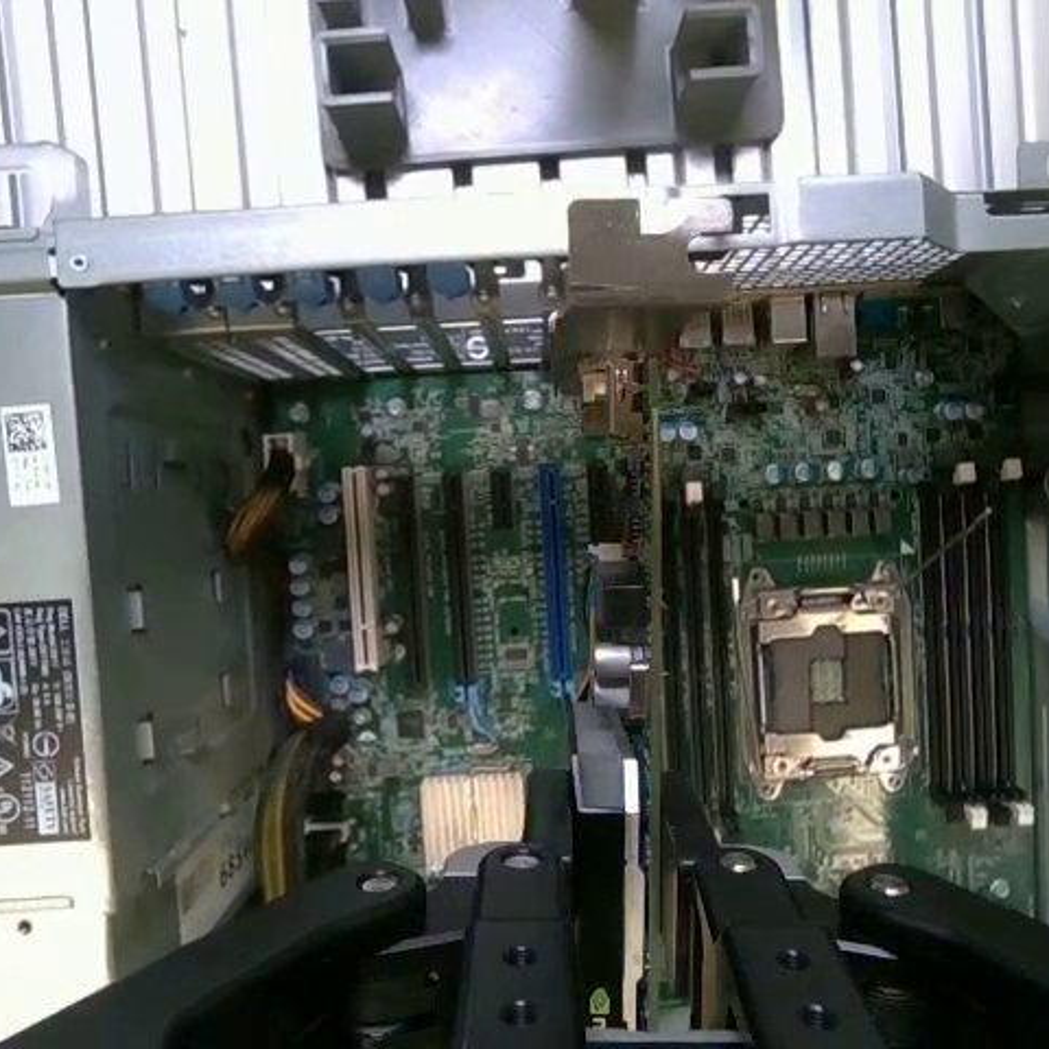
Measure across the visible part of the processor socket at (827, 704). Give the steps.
Real span ≈ 8.0 cm
Edges: (821, 589), (831, 773)
Span in the image = √((831 − 821)² + (773 − 589)²) = 184 px
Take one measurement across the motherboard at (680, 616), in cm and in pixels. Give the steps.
Real span ≈ 31.9 cm
Edges: (288, 635), (1023, 601)
Span in the image = √((1023 − 288)² + (635 − 601)²) = 736 px
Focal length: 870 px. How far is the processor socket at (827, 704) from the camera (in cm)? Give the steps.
Distance from the camera = focal length × real span / span in the image = 870 × 8.0 / 184 = 37.8 cm
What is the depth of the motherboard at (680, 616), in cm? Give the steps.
Distance from the camera = focal length × real span / span in the image = 870 × 31.9 / 736 = 37.7 cm
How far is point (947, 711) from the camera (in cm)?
37.6
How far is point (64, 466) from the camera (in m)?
0.224
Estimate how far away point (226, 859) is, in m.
0.309
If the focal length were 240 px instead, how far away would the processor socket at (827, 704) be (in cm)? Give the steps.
Distance from the camera = focal length × real span / span in the image = 240 × 8.0 / 184 = 10.4 cm
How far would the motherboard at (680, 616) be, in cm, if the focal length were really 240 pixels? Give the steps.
Distance from the camera = focal length × real span / span in the image = 240 × 31.9 / 736 = 10.4 cm
